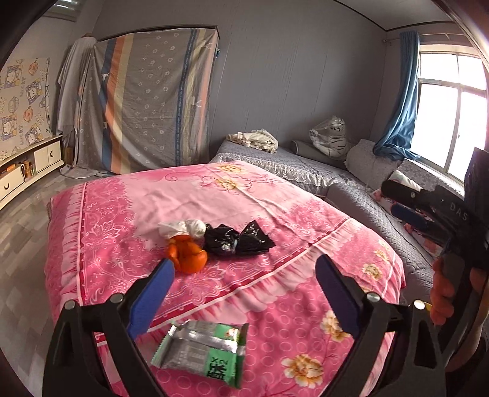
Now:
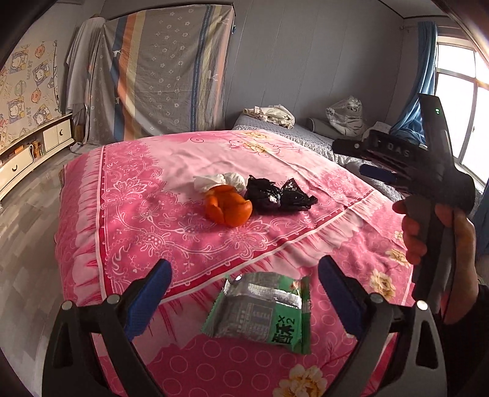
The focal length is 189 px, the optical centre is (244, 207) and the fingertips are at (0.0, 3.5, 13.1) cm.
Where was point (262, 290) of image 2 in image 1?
[199, 336]
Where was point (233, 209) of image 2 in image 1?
[188, 259]
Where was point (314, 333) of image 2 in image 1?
[251, 372]
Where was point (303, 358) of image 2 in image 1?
[239, 391]
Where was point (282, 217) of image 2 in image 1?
[239, 262]
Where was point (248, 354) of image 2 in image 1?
[191, 383]
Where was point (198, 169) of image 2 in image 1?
[167, 212]
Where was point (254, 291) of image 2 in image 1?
[193, 336]
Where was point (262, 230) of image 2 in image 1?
[217, 276]
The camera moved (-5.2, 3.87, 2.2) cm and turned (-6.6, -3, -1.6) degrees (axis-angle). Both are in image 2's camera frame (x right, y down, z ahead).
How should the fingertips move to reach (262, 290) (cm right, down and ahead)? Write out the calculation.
Match in image 1: (199, 336)
Lens distortion: too large to triangulate
Depth by eye ≈ 13.8 cm
Right of the camera ≈ 1.4 cm
Down from the camera ≈ 6.5 cm
Offset = (right, down, depth) − fingertips = (1.4, 6.5, 13.8) − (0.0, 3.5, 13.1) = (1.4, 3.0, 0.7) cm
If I closed now, would that point be between the fingertips? no
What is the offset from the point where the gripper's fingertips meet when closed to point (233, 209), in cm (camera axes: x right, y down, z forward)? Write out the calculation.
Match in image 1: (188, 259)
Lens distortion: too large to triangulate
Depth by eye ≈ 23.1 cm
Right of the camera = (x − centre x) × depth ÷ focal length = (233 − 244) × 23.1 ÷ 189 = -1.3 cm
Down from the camera = (y − centre y) × depth ÷ focal length = (209 − 207) × 23.1 ÷ 189 = 0.2 cm
Offset = (right, down, depth) − fingertips = (-1.3, 0.2, 23.1) − (0.0, 3.5, 13.1) = (-1.3, -3.3, 10.0) cm
If I closed now, would that point be between the fingertips? no
